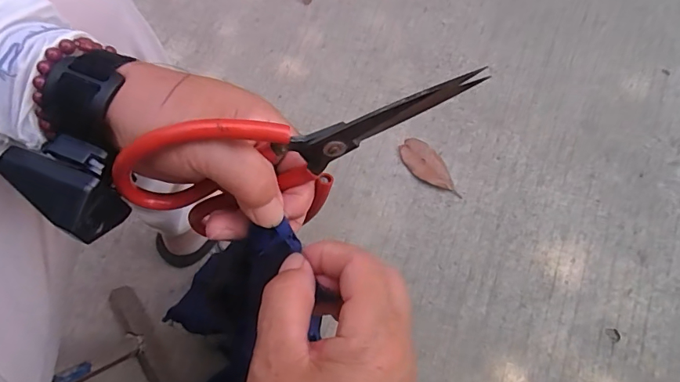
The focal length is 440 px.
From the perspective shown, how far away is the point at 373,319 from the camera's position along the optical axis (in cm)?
19.1

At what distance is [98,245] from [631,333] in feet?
2.930

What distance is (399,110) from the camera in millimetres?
203

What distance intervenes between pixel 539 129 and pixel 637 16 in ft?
1.111

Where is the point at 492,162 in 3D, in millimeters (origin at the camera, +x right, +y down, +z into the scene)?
(272, -51, 789)

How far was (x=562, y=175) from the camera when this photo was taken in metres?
0.776

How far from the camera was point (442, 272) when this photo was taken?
2.402 ft

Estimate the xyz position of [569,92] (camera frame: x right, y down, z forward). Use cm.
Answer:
(43.2, -18.5, 82.9)

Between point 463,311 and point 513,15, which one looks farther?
point 513,15

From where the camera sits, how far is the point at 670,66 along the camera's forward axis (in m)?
0.846

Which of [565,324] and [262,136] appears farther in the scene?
[565,324]

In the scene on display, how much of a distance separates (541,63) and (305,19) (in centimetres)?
47.2

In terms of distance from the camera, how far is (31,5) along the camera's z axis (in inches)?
9.64

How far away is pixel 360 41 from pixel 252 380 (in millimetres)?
768

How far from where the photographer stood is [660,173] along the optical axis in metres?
0.777

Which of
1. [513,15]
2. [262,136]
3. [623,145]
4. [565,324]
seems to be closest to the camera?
[262,136]

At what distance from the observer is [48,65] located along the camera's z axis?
0.221 metres

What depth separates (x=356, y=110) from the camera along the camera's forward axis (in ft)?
2.755

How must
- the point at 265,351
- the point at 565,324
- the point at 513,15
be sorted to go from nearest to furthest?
the point at 265,351, the point at 565,324, the point at 513,15

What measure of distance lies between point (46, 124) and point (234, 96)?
0.101 meters

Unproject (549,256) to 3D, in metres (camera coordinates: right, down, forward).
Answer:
(0.349, 0.109, 0.736)

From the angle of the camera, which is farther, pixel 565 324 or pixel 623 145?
pixel 623 145

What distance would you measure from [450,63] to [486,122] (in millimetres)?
138
